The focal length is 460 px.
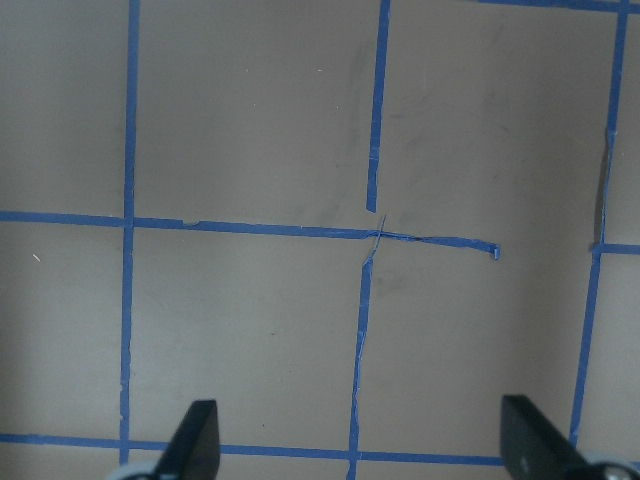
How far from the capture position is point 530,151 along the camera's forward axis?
47.1 cm

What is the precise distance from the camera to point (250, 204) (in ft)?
1.550

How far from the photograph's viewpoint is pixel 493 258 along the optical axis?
1.580ft

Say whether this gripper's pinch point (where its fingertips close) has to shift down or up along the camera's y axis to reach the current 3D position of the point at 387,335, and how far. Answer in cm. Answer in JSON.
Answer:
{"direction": "down", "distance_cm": 4.1}

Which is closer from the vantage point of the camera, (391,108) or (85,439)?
(391,108)

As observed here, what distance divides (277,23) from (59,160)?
257 mm

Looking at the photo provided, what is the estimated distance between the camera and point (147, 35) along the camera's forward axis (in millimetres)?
454

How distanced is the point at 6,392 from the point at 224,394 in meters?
0.231

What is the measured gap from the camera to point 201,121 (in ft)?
1.520

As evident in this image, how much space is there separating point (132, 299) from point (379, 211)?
27.1 cm

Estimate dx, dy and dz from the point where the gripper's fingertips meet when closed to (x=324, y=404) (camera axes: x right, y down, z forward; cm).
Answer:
(-0.9, 11.6, 33.5)

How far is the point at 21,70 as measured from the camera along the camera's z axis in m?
0.456

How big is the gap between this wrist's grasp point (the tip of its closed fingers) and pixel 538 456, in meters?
0.060

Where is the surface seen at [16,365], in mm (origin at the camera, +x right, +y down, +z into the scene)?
(-321, 130, 486)

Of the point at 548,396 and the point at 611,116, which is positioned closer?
the point at 611,116

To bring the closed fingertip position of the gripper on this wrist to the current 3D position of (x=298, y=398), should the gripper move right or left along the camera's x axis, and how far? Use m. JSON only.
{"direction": "left", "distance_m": 0.036}

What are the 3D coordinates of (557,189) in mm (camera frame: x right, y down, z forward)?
(242, -54, 475)

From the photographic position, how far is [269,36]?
0.456 metres

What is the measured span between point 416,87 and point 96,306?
15.58 inches

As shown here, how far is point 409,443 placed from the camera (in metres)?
0.501

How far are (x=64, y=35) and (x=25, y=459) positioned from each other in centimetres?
44.4

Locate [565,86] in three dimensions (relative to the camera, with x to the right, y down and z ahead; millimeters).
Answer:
(245, -156, 464)

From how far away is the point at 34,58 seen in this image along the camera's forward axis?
45.5cm

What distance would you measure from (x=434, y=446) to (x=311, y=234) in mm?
266

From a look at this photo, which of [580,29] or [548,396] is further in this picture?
[548,396]
